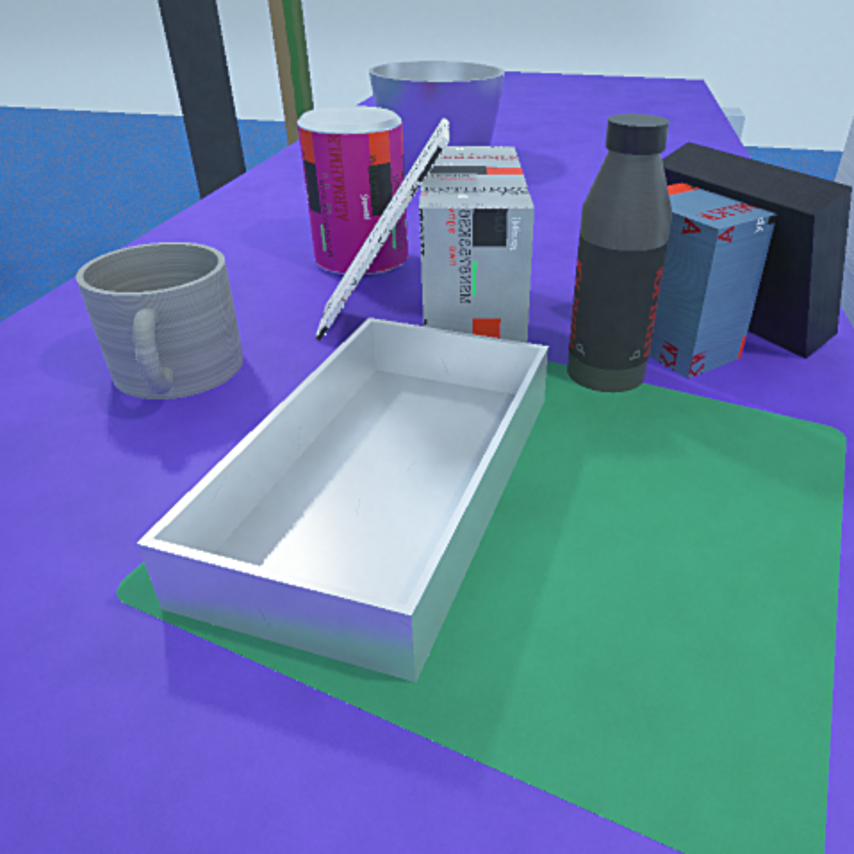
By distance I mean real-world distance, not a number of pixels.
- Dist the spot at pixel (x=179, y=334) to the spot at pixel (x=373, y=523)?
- 6.4 inches
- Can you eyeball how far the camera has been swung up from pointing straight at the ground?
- 55°
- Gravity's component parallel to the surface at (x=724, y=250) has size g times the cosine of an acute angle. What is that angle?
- 1°
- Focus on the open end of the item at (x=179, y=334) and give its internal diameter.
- 2.7 inches
